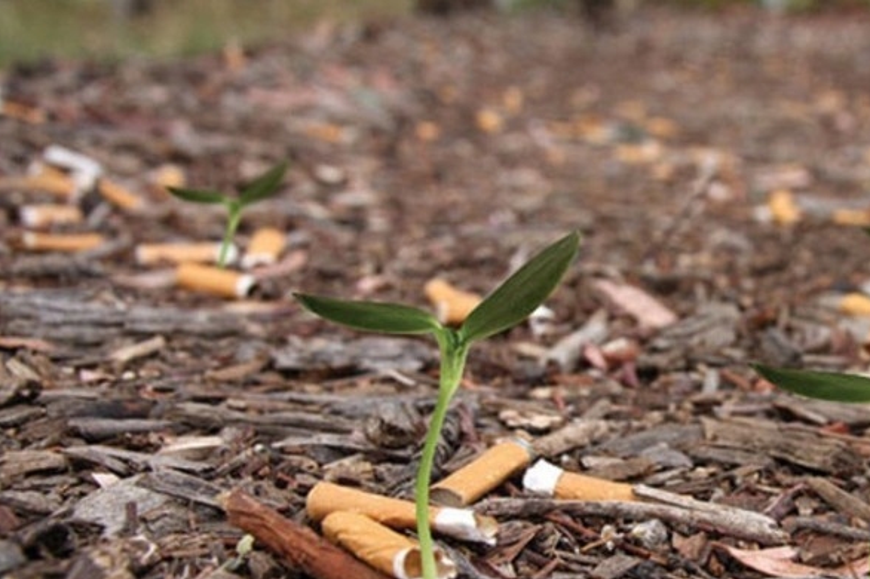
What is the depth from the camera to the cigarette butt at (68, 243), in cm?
71.8
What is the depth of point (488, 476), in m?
0.560
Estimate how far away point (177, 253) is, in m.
0.730
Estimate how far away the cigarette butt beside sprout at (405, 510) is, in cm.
53.3
